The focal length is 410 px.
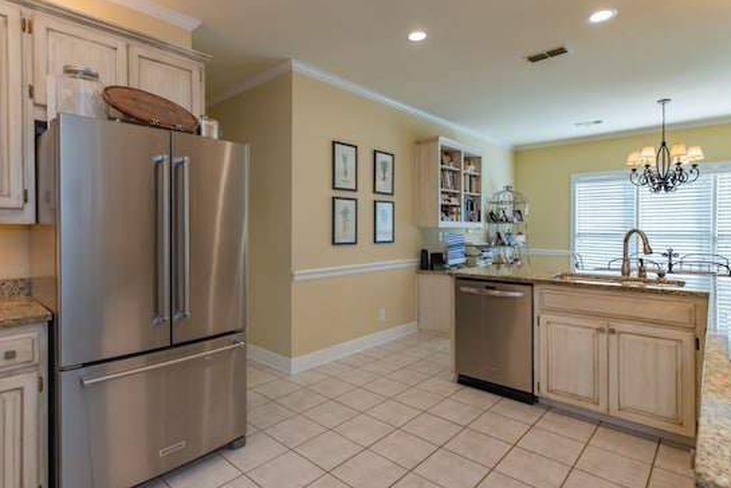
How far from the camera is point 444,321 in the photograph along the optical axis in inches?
194

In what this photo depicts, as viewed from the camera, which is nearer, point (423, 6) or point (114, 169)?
point (114, 169)

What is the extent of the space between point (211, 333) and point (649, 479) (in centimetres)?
248

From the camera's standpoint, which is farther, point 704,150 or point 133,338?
point 704,150

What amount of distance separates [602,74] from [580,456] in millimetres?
3484

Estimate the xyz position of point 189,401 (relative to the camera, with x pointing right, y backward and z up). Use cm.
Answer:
(-95, -216, -85)

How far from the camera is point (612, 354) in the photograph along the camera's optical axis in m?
2.64

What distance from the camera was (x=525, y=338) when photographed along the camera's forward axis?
3.01m

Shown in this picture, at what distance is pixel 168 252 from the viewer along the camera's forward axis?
80.4 inches

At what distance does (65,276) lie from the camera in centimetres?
177

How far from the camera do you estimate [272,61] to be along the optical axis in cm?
369

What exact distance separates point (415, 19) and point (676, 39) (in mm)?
2132

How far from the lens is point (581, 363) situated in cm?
277

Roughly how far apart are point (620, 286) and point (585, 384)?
2.33ft

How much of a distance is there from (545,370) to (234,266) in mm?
2289

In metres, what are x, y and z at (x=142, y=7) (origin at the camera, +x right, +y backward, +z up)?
(-1.46, -2.72, 1.54)

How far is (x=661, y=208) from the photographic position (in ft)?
19.8

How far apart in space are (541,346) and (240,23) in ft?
10.5

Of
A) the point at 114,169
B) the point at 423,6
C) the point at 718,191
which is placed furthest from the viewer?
the point at 718,191

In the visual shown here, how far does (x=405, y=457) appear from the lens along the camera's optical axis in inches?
90.9

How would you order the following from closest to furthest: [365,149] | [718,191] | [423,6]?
[423,6] → [365,149] → [718,191]

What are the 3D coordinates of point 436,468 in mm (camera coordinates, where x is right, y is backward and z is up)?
(393, -2205, -1247)

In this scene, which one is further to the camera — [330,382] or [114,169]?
[330,382]
